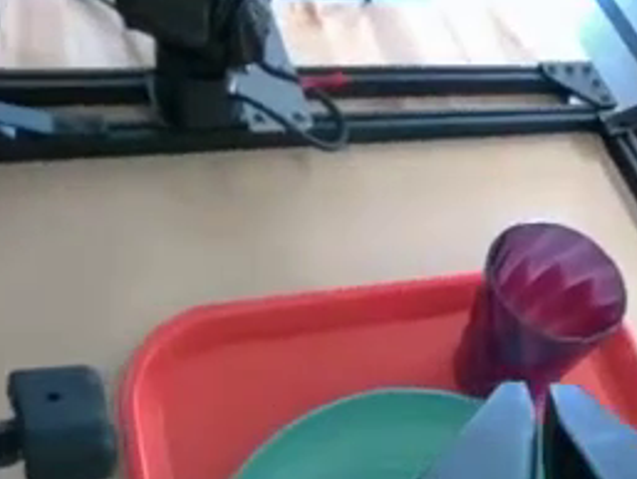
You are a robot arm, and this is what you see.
Question: Not the pixel distance, the real one: how far is the spot at pixel (323, 440) from the spot at pixel (454, 207)?
Answer: roughly 24.8 centimeters

Question: Check: the spot at pixel (323, 440) nearer than 70 centimeters to camera?
Answer: yep

Question: Which one is closer to the lens, the spot at pixel (519, 65) or the spot at pixel (454, 207), in this image?
Answer: That's the spot at pixel (454, 207).

Question: How far is the spot at pixel (330, 229) from where the picture was taken?
Answer: Roughly 61.4 centimeters from the viewpoint.

Question: How far back from the lens is the spot at pixel (563, 155)?
Answer: 70.8 centimeters.

